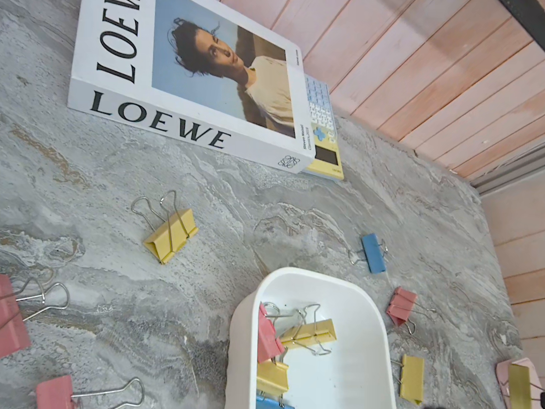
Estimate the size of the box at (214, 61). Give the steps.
Real size ≈ 26.0 cm
Opposite edges: (79, 21), (306, 89)
Size in the image = sqrt((306 - 79)^2 + (89 - 21)^2) = 237 px
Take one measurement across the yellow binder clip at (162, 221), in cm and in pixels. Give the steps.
Real size ≈ 5.9 cm
Opposite edges: (142, 196), (183, 246)
Size in the image = sqrt((183 - 142)^2 + (246 - 196)^2) = 65 px
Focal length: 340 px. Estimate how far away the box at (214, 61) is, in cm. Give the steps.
Depth = focal length * real size / size in the image = 340 * 26.0 / 237 = 37.3 cm
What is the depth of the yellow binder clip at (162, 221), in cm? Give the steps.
Depth = focal length * real size / size in the image = 340 * 5.9 / 65 = 30.9 cm
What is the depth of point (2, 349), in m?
0.218
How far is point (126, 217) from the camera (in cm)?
30.2
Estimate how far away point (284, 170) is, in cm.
42.7
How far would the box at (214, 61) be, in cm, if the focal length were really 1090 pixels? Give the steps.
Depth = focal length * real size / size in the image = 1090 * 26.0 / 237 = 119.6 cm
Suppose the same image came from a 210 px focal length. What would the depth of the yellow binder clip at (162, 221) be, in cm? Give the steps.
Depth = focal length * real size / size in the image = 210 * 5.9 / 65 = 19.1 cm
